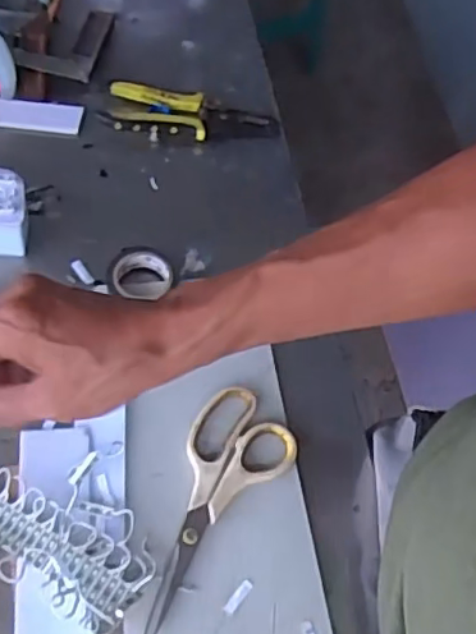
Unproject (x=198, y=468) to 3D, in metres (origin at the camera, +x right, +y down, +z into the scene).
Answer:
(-0.029, 0.110, 0.509)

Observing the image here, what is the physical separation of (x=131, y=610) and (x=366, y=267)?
0.874 ft

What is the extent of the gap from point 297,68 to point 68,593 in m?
1.762

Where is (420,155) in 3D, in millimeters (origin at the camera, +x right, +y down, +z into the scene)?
(443, -396, 1817)

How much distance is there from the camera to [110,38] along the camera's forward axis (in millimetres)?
734

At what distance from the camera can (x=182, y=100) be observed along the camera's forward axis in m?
0.694

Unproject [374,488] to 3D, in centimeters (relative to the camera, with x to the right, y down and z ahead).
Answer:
(10.2, 13.0, 54.3)

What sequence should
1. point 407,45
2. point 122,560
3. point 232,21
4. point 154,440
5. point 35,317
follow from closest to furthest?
point 35,317 → point 122,560 → point 154,440 → point 232,21 → point 407,45

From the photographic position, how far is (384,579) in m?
0.447

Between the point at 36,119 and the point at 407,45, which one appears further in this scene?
the point at 407,45

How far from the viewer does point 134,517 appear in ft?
1.616

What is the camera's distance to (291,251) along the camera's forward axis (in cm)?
37.4

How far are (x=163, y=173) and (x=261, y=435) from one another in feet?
0.901

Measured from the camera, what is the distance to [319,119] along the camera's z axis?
6.641 ft

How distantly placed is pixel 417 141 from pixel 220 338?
162.6 centimetres

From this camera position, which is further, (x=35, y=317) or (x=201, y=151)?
(x=201, y=151)

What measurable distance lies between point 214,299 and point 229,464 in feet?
0.630

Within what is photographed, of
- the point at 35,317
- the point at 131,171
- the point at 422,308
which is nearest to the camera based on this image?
the point at 35,317

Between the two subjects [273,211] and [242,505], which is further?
[273,211]

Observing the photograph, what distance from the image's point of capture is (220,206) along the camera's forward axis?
0.672 metres

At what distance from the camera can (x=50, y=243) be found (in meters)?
0.606

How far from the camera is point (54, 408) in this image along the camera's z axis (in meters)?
0.360

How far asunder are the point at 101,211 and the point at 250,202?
0.467 ft
